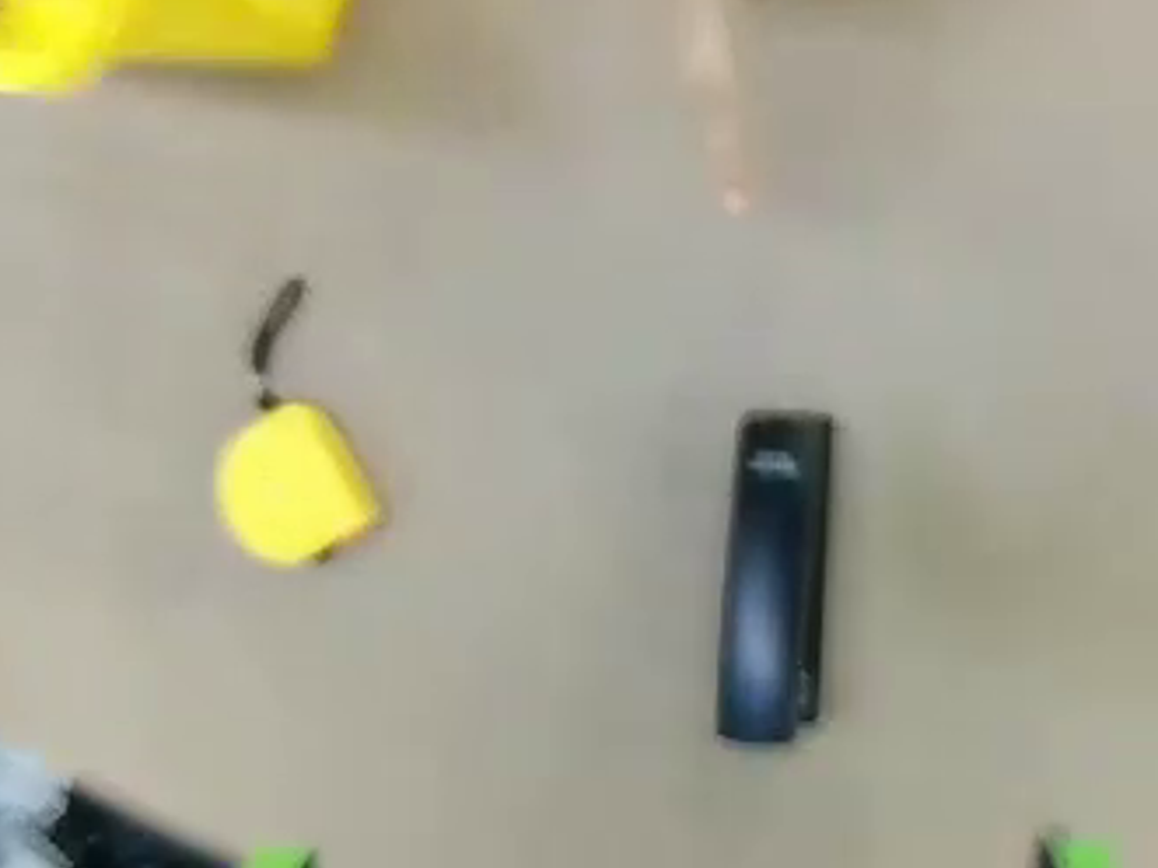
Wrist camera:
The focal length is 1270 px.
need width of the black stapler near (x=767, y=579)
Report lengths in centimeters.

Close to 3 centimeters.

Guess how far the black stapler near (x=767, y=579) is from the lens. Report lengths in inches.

Roughly 17 inches.

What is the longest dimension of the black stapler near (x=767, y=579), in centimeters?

It's 12 centimeters long.

